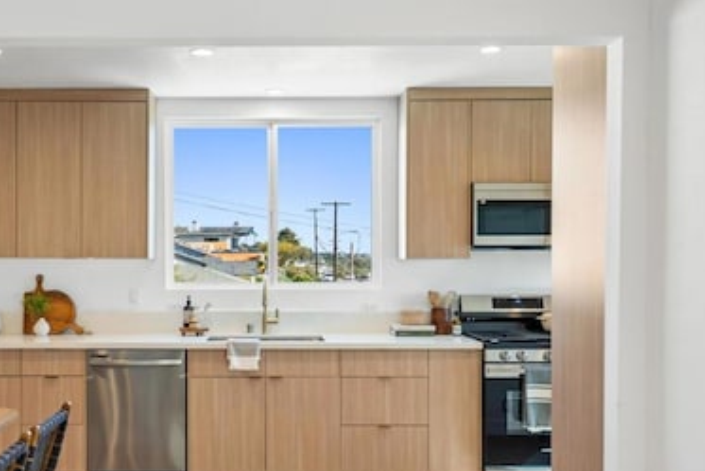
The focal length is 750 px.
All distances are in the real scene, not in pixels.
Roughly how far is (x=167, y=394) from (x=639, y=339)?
266cm

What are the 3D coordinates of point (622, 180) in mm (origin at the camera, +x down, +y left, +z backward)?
(-191, -952, -2807)

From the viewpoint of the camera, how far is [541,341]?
15.0 ft

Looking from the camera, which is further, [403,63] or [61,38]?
[403,63]

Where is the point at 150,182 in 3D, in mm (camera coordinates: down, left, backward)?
(-338, 1293, -4676)

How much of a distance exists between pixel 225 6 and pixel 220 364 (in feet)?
7.50

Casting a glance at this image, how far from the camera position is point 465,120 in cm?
489

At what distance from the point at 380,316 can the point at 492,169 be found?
120 centimetres

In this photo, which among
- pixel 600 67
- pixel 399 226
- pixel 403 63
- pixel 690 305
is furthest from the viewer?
pixel 399 226

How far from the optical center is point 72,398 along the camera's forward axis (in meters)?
4.24

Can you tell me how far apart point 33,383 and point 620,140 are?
11.1 ft

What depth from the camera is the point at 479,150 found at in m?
4.90

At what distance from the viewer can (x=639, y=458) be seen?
110 inches

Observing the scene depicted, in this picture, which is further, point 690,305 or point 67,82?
point 67,82

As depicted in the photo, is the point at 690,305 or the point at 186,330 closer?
the point at 690,305

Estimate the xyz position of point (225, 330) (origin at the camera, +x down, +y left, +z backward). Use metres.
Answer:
(0.64, 0.86, -4.95)

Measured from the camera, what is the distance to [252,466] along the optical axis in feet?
14.2

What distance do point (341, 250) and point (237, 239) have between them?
28.4 inches

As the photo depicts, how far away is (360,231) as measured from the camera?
5200 millimetres

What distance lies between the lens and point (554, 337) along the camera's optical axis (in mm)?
3427

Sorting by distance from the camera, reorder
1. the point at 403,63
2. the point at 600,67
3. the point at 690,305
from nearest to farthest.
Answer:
the point at 690,305 < the point at 600,67 < the point at 403,63

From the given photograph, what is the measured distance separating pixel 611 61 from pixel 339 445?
259 centimetres

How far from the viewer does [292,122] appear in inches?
202
